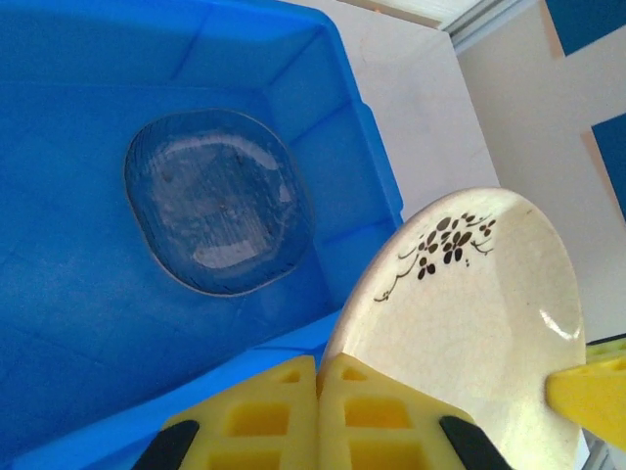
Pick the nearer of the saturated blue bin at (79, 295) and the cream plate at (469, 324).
The cream plate.
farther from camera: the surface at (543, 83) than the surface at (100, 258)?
Yes.
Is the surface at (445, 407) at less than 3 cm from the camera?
No.
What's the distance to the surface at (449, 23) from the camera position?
About 64.4 cm.
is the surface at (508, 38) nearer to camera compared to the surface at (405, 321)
No.
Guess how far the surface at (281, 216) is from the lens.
About 31.9 cm.
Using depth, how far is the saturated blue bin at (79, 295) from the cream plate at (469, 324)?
About 22.1 cm.
